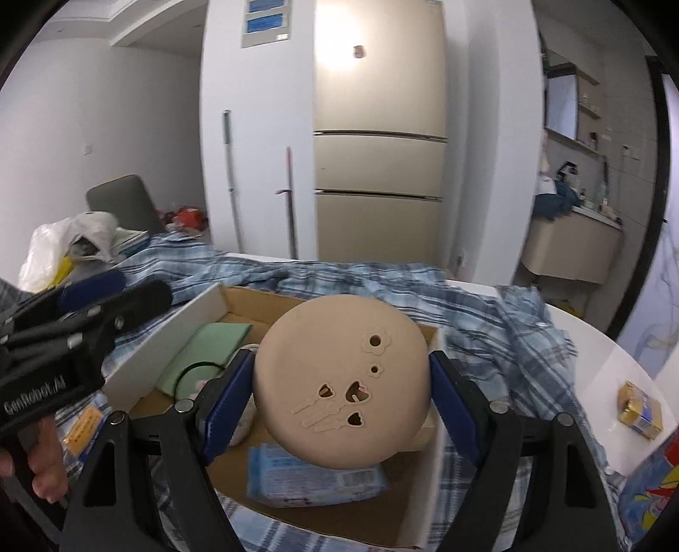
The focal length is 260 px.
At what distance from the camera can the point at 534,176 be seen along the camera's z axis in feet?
2.869

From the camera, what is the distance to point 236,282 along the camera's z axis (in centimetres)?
33.9

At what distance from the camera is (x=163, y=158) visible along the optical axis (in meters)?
2.214

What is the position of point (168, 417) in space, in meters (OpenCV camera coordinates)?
(-0.055, 0.043, 0.063)

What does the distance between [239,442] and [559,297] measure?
7.515 feet

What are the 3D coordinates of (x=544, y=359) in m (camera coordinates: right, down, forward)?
(0.181, 0.067, 0.169)

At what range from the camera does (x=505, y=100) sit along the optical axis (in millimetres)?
740

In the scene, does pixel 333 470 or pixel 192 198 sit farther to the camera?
pixel 192 198

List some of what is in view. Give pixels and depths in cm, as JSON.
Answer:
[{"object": "tissue pack", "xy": [314, 478], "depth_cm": 11.8}]

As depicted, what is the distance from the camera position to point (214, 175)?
5.066 feet

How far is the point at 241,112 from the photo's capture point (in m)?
1.306

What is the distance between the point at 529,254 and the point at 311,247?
133.5cm

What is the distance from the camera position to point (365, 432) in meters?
0.090

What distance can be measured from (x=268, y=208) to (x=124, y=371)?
62.74 inches

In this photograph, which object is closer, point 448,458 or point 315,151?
point 448,458

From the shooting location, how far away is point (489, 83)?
2.633 ft

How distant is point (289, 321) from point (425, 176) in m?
0.993

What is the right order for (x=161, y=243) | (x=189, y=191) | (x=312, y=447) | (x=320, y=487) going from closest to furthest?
(x=312, y=447) < (x=320, y=487) < (x=161, y=243) < (x=189, y=191)
